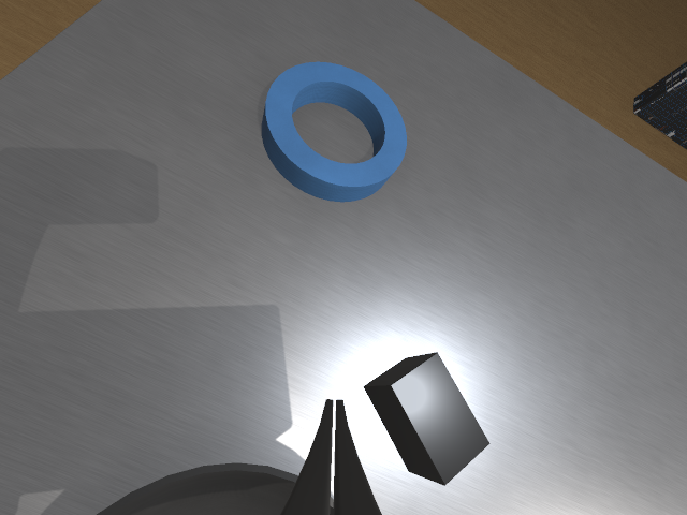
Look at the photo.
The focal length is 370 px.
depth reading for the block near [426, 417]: 21 cm
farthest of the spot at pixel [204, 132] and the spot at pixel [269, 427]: The spot at pixel [204, 132]
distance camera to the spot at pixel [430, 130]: 35 cm
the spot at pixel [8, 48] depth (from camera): 99 cm
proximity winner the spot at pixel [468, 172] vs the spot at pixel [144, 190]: The spot at pixel [144, 190]
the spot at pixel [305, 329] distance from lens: 25 cm
